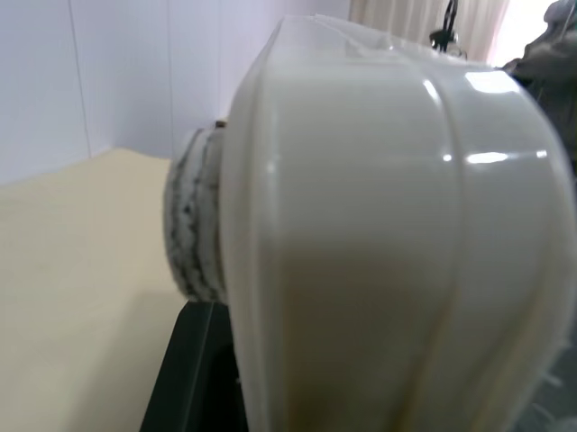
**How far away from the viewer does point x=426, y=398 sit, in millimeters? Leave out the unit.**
62

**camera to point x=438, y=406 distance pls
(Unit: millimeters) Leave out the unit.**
62

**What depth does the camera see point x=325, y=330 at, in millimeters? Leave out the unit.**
55

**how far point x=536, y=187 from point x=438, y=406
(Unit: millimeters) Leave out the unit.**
41

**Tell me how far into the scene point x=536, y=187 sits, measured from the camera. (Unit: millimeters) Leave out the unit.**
53

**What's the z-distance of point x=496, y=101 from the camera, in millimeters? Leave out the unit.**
59

